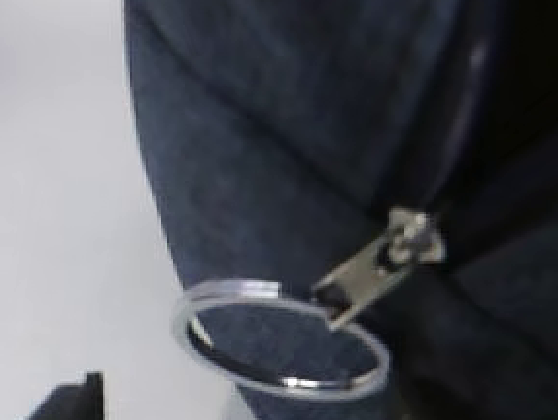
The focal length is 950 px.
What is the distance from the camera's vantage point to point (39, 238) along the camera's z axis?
0.21m

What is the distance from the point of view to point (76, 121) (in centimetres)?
22.8

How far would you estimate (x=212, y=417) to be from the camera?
19.6 centimetres

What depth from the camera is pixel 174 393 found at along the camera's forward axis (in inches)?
7.79

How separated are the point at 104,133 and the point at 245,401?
2.95 inches

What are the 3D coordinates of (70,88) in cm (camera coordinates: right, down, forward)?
(-5.1, -3.0, 23.2)

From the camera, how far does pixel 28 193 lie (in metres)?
0.22

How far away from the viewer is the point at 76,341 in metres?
0.20

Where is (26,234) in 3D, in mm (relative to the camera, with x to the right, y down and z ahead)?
(-56, 5, 211)

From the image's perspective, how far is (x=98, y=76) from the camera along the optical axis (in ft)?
0.77

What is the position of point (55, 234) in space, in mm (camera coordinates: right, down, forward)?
(-50, 5, 213)

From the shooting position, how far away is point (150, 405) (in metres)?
0.20

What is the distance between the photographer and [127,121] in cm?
23.1
